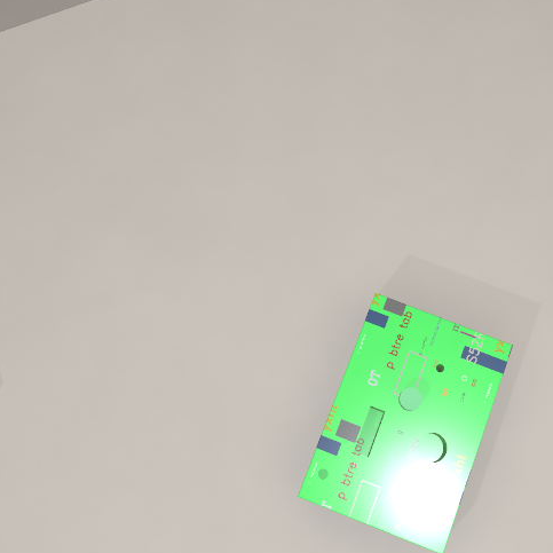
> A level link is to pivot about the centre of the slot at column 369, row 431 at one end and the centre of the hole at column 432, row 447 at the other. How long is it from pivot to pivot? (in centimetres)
4.0 cm.
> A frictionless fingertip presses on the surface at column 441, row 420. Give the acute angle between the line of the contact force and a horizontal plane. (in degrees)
90 deg.
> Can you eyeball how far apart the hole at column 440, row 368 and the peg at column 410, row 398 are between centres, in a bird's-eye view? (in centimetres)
2.8 cm.
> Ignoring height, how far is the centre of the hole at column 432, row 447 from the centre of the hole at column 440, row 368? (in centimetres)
5.0 cm.
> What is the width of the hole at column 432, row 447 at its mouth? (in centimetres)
1.8 cm.
